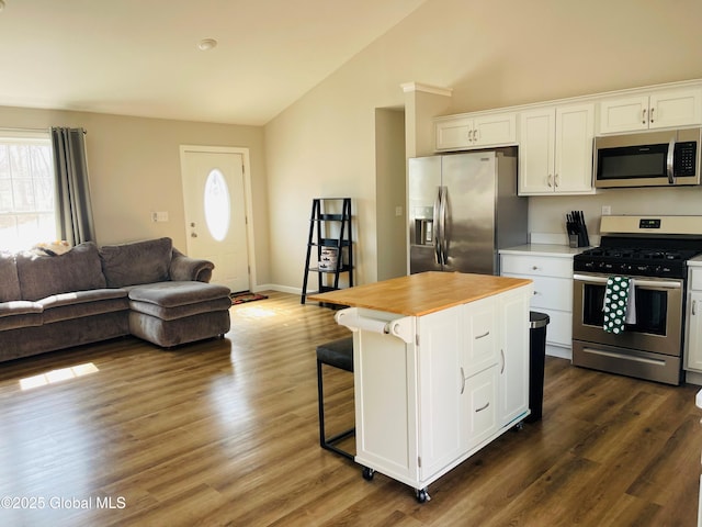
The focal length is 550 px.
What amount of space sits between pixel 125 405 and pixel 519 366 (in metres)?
2.64

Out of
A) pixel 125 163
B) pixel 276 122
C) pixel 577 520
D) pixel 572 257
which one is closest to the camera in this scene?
pixel 577 520

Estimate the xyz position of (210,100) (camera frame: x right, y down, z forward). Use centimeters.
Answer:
(-169, -195, 657)

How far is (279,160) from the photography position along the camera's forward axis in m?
7.62

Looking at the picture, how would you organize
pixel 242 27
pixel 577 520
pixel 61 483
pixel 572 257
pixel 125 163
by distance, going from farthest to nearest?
pixel 125 163
pixel 242 27
pixel 572 257
pixel 61 483
pixel 577 520

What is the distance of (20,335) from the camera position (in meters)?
4.86

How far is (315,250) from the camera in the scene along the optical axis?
7391 millimetres

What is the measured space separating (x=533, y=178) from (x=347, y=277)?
2789 mm

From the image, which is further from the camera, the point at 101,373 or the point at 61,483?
the point at 101,373

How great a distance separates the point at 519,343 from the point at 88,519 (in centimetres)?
234

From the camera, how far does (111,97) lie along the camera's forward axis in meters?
5.87

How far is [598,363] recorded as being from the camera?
13.7 ft

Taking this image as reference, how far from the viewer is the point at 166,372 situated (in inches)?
177

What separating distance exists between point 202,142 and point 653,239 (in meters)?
5.30

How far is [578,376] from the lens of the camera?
411 centimetres

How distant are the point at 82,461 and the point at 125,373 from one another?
1532 millimetres

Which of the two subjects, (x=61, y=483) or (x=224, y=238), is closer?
(x=61, y=483)

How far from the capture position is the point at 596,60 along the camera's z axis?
4754 mm

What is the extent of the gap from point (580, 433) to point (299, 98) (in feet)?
17.8

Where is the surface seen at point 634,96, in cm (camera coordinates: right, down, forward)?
(218, -128, 421)

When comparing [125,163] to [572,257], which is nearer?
[572,257]

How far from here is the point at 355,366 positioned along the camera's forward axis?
2.70 metres

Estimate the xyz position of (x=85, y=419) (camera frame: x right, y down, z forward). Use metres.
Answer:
(-1.74, 1.02, 3.58)
